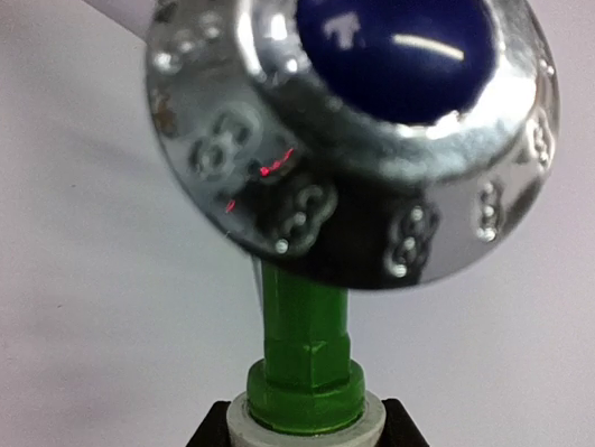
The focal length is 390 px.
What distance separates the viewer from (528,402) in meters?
0.49

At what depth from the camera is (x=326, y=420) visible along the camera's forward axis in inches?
2.89

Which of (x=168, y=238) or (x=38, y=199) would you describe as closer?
(x=38, y=199)

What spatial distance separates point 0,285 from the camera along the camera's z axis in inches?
11.49

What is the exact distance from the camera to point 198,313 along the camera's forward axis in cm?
52.1

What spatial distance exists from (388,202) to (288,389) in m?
0.04

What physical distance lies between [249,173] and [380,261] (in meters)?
0.03

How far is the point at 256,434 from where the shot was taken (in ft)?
0.25

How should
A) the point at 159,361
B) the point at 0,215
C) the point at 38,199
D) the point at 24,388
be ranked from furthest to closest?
the point at 159,361 → the point at 38,199 → the point at 0,215 → the point at 24,388

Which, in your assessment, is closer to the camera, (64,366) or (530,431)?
(64,366)

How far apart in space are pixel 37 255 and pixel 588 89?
2.786 ft

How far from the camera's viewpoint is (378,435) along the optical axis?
0.07 m

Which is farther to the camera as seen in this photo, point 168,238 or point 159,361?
point 168,238

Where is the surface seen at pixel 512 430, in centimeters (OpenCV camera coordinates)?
(34.0, 33.2, 48.9)

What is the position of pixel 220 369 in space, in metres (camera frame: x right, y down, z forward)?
(-0.109, 0.205, 0.511)

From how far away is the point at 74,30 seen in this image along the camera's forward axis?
1.542 feet

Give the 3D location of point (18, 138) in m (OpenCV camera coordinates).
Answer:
(-0.318, -0.096, 0.354)

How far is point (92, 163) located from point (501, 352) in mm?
655

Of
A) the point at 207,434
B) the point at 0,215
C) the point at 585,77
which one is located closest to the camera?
the point at 207,434

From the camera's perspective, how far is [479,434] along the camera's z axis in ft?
1.69

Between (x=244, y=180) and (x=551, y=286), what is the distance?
2.018ft

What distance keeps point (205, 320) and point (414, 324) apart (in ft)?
1.11

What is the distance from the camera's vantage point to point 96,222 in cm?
42.4
